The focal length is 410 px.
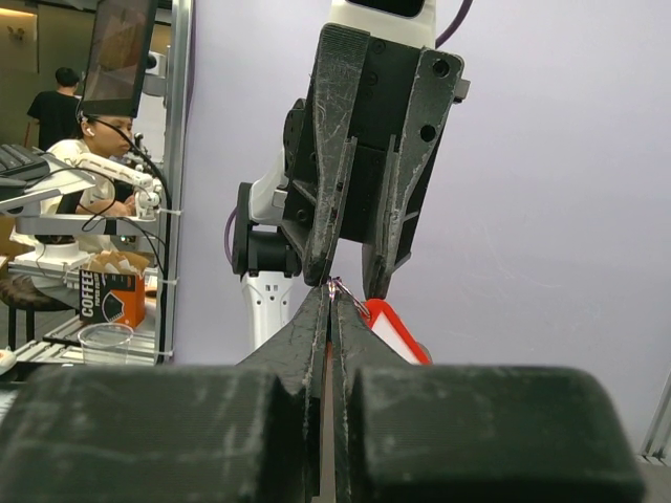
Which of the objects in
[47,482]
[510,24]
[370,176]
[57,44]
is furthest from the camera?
[57,44]

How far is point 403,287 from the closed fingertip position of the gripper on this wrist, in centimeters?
64.2

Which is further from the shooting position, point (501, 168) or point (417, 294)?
point (417, 294)

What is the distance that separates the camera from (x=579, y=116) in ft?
2.300

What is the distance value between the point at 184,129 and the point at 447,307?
57.6 cm

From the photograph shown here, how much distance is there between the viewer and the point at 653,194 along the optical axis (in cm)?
72.9

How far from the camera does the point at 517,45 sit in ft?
2.217

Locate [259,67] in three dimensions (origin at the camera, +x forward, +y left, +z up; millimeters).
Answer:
(685, 130, 308)

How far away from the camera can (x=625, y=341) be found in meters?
0.797

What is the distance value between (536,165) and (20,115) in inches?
206.46

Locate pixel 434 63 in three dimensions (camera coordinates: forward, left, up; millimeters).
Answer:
(191, -46, 88)

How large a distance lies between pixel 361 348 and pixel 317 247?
71mm

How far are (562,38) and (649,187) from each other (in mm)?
307

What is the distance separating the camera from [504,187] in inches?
28.79

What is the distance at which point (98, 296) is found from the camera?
937 mm

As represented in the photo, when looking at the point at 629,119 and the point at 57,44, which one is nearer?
the point at 629,119

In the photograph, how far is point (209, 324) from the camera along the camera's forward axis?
79.5 cm

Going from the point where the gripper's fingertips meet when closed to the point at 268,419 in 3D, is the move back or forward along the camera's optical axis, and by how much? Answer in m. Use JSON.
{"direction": "back", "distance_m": 0.112}

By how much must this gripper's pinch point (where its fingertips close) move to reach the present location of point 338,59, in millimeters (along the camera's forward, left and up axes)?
(37, -3, 106)

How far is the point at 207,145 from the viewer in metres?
0.716

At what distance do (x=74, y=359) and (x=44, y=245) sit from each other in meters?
0.580

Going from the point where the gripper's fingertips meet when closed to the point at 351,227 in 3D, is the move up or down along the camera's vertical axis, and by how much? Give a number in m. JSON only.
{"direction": "up", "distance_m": 0.030}

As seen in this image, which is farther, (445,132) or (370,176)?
(445,132)

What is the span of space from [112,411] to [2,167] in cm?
68.0

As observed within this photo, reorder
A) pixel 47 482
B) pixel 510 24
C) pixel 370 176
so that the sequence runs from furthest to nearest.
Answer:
pixel 510 24, pixel 370 176, pixel 47 482

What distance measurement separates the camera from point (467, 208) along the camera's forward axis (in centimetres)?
74.1

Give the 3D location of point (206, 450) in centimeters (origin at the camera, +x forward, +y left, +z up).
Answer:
(3.0, 1.0, -1.5)
